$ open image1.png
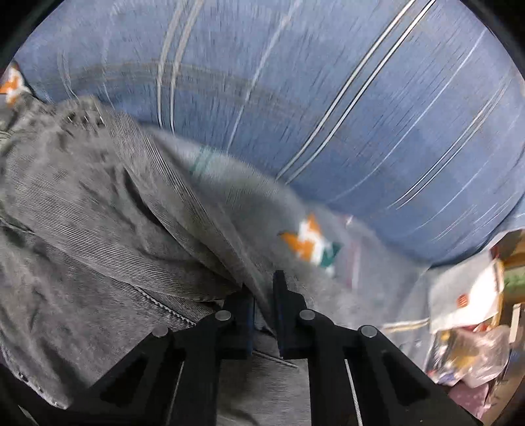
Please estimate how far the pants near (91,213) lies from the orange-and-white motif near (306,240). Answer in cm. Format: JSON {"value_cm": 22.8}
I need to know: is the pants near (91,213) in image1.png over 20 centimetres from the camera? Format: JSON {"value": false}
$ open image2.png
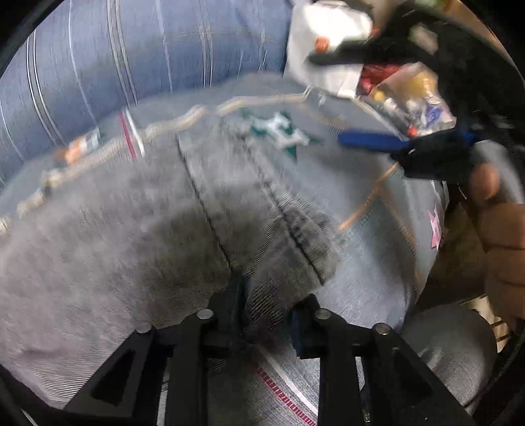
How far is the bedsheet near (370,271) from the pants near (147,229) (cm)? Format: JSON {"value_cm": 19.7}
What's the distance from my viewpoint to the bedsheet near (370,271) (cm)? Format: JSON {"value_cm": 16.6}
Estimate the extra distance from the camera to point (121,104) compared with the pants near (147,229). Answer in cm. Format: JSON {"value_cm": 11.0}
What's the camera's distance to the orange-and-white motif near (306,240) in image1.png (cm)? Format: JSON {"value_cm": 23.4}
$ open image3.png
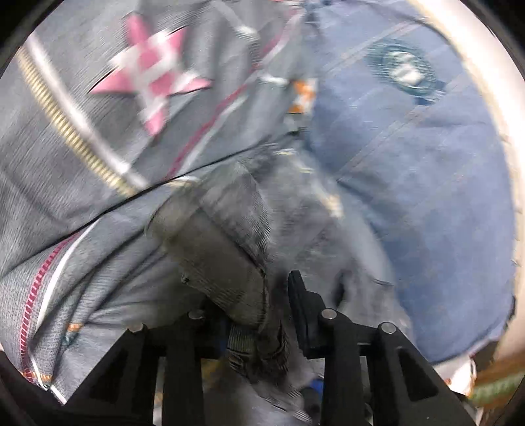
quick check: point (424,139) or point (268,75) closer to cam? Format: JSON {"value": "point (268,75)"}
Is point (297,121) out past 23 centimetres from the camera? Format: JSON {"value": true}
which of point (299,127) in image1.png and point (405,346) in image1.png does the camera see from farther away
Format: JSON {"value": "point (405,346) in image1.png"}
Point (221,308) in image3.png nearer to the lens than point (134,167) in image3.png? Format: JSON {"value": true}
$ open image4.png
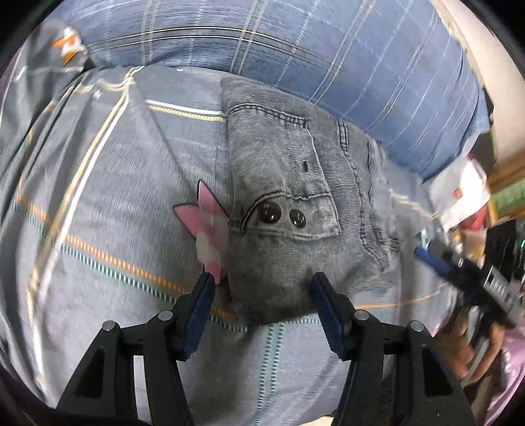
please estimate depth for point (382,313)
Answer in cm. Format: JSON {"value_cm": 22.1}
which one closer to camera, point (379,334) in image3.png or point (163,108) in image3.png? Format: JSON {"value": "point (379,334) in image3.png"}
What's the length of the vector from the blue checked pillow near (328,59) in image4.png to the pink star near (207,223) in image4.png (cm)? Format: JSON {"value_cm": 32.7}
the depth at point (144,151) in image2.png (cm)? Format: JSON {"value_cm": 18.3}
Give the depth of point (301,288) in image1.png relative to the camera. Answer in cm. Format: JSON {"value_cm": 20.5}
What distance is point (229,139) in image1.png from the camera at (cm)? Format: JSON {"value_cm": 21.9}
